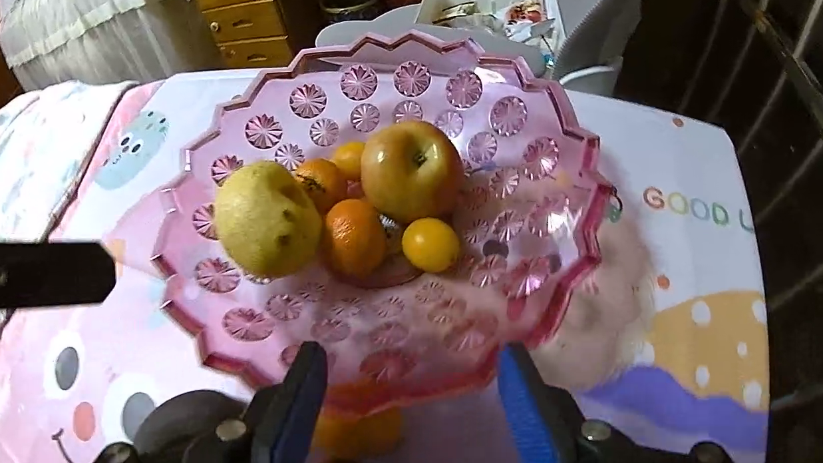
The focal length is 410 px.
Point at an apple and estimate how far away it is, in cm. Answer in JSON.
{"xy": [412, 171], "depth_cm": 23.7}
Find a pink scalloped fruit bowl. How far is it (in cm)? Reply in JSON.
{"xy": [251, 320], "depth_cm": 21.3}
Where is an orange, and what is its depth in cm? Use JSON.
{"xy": [358, 433], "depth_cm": 18.2}
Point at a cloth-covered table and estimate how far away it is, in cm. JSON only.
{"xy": [677, 320], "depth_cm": 22.5}
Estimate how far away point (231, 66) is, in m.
1.345
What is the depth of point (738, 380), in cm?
19.6
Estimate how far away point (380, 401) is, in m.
0.161
